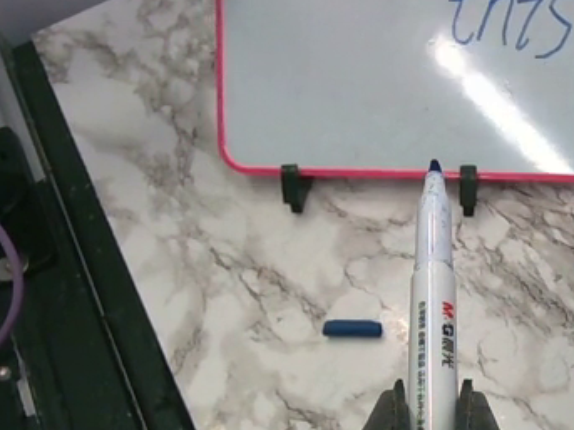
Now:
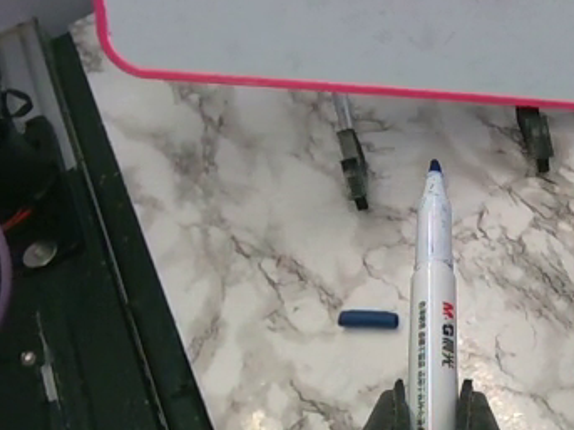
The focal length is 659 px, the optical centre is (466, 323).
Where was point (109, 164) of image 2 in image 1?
[80, 176]
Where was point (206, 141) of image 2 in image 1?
[180, 153]
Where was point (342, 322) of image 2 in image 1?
[326, 331]
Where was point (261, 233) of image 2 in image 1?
[241, 245]
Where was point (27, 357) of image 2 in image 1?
[2, 372]
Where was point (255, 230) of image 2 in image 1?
[234, 241]
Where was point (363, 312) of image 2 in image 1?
[347, 321]
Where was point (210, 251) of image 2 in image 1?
[188, 263]
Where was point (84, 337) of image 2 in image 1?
[61, 350]
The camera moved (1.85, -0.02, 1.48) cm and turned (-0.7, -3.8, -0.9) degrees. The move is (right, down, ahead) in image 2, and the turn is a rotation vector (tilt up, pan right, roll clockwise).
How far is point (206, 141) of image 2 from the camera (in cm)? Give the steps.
In image 1: (180, 153)
Lens distortion: small
Without the rotation = (180, 153) rotated by (0.7, 3.8, 0.9) degrees = (232, 145)
Parallax in x = 232 - 206 = 26 px
Pixels from centre = 232 - 466 = -234 px
Depth = (focal length * move right - pixels from centre * move ahead) / parallax = (659 * 1.85 - (-234) * 1.48) / 26 = (1219.15 - (-346.32)) / 26 = 1565.47 / 26 = 60.2 cm
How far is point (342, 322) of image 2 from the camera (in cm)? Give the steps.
In image 1: (326, 331)
Lens distortion: small
Without the rotation = (326, 331) rotated by (0.7, 3.8, 0.9) degrees = (371, 321)
Parallax in x = 371 - 342 = 29 px
Pixels from centre = 371 - 466 = -95 px
Depth = (focal length * move right - pixels from centre * move ahead) / parallax = (659 * 1.85 - (-95) * 1.48) / 29 = (1219.15 - (-140.6)) / 29 = 1359.75 / 29 = 46.9 cm
